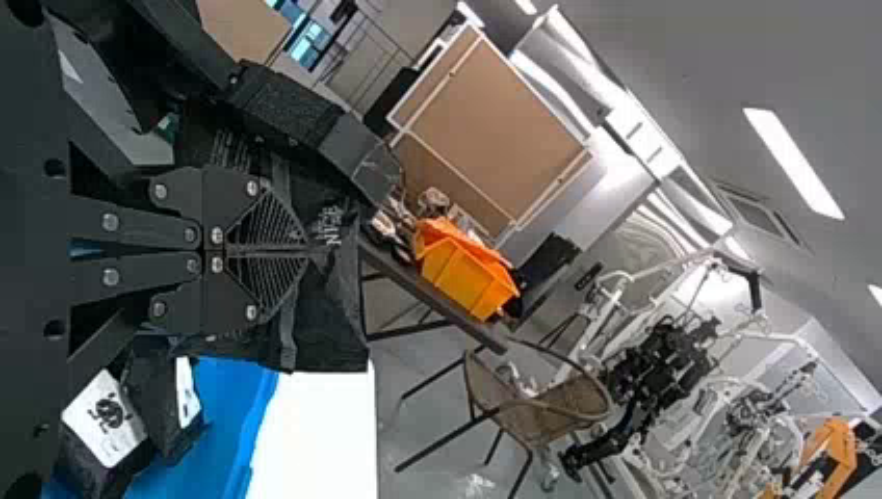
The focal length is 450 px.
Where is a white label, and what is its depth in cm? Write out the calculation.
Position in the image: (98, 416)
Endpoints: (84, 440), (127, 402)
Apparent size = sqrt((127 - 84)**2 + (440 - 402)**2) = 57 px
Physical size ~ 4.1 cm
Depth = focal length * physical size / apparent size = 450 * 4.1 / 57 = 32.4 cm
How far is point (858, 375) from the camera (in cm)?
581.8
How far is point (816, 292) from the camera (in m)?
5.01
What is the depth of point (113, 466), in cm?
32.1
